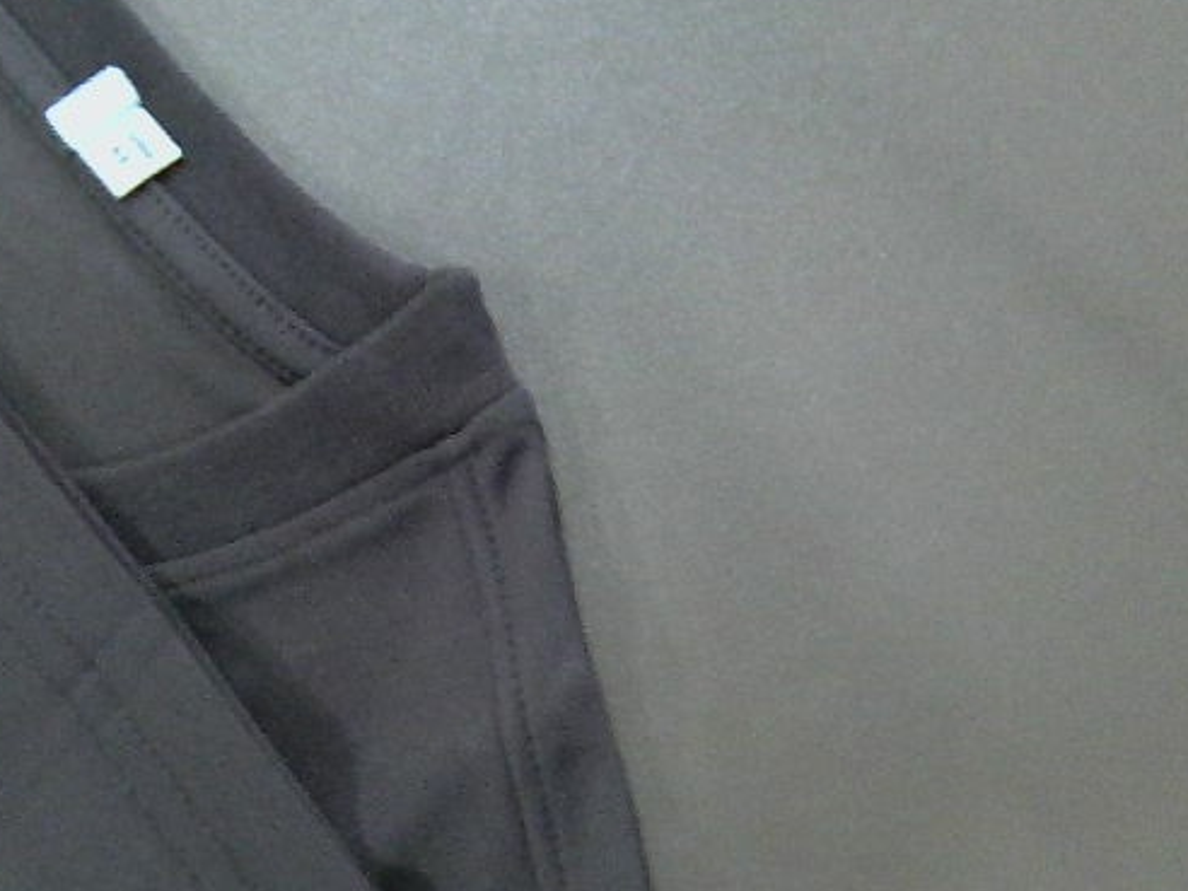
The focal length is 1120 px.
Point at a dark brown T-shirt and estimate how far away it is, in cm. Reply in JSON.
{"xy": [459, 711], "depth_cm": 16.0}
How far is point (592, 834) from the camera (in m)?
0.157
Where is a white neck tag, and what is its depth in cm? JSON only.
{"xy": [121, 134], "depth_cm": 17.0}
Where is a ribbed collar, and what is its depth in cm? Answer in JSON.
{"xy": [339, 418], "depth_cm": 16.3}
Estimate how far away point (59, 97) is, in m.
0.172
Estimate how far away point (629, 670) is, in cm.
15.8
